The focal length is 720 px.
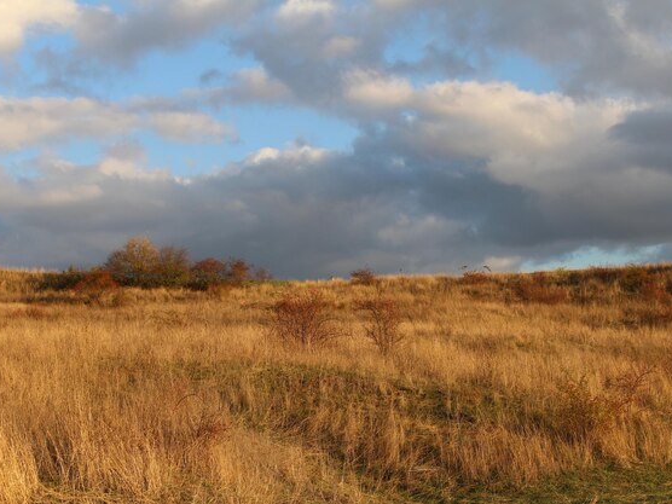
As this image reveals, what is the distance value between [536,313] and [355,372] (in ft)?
59.4

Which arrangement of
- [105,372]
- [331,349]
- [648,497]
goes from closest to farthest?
[648,497]
[105,372]
[331,349]

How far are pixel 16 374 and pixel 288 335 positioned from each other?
20.2 ft

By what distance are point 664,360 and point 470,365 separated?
15.6ft

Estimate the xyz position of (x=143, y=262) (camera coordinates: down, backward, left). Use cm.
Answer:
(68, -4461, 1193)

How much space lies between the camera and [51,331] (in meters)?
17.3

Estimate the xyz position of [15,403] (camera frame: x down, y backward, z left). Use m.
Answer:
(2.13, -10.18, 4.52)

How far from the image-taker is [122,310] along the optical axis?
33.0m

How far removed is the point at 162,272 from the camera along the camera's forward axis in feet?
144

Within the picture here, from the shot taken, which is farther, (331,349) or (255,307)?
(255,307)

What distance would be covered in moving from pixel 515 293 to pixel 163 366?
87.7 ft

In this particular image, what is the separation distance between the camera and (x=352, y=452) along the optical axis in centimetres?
938

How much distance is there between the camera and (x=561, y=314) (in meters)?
27.8

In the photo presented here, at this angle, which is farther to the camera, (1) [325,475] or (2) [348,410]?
(2) [348,410]

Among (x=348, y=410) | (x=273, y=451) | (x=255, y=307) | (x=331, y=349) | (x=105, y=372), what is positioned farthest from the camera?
(x=255, y=307)

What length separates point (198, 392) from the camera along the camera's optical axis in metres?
11.3

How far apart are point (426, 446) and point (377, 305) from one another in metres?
11.3

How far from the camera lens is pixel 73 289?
4280 cm

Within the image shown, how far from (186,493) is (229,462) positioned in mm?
697

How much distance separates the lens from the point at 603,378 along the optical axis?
12.8 meters

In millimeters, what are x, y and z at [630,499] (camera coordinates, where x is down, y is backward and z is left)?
(2594, -7456, -3081)

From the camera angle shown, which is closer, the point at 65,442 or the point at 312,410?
the point at 65,442

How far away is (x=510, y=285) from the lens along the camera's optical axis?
39218 mm
